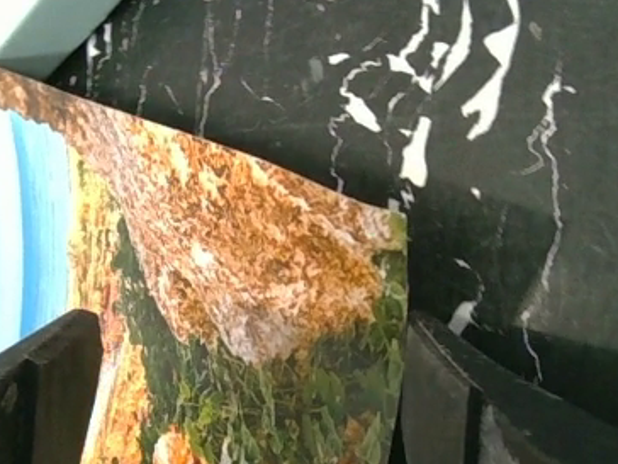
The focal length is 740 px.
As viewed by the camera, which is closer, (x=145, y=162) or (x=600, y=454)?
(x=600, y=454)

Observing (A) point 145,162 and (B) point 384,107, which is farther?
(A) point 145,162

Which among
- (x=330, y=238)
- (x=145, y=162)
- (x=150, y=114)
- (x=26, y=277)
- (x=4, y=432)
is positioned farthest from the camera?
(x=26, y=277)

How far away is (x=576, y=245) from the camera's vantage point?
130 millimetres

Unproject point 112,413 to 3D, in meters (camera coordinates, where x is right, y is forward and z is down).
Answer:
(-0.064, 0.237, 0.059)

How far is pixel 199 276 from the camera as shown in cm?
19.4

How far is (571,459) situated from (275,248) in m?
0.108

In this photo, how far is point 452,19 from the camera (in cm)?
15.3

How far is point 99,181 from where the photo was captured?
0.230 m

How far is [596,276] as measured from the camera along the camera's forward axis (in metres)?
0.126

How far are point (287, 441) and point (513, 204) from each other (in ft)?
0.254

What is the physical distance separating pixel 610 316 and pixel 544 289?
0.51 inches

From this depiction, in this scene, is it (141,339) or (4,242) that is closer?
(141,339)

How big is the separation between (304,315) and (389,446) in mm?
35

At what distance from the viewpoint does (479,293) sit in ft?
0.470

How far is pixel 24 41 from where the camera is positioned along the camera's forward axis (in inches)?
10.75

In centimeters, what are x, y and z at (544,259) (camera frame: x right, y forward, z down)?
(4.2, 13.4, 0.5)

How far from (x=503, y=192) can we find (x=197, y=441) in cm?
11.0

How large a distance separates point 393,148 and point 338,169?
0.67 inches

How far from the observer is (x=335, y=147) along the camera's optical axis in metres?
0.176

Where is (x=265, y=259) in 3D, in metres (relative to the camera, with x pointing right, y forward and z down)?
(-0.011, 0.176, 0.007)

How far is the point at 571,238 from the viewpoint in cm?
13.0

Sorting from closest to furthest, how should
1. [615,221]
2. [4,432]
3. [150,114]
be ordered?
[4,432] < [615,221] < [150,114]
